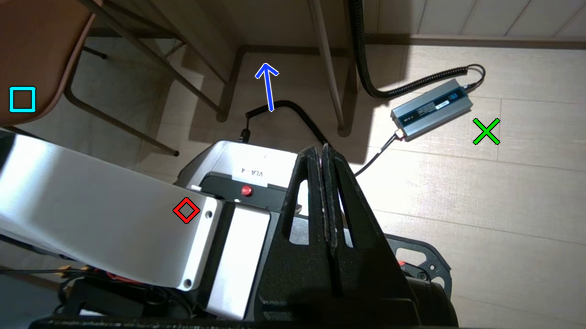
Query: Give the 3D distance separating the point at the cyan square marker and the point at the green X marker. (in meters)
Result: 1.294 m
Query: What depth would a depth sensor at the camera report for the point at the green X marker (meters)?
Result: 0.913 m
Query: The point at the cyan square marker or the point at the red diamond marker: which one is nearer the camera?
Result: The point at the red diamond marker
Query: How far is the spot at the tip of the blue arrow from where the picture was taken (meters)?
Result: 1.152 m
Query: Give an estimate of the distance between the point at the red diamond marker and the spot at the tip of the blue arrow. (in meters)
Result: 0.890 m
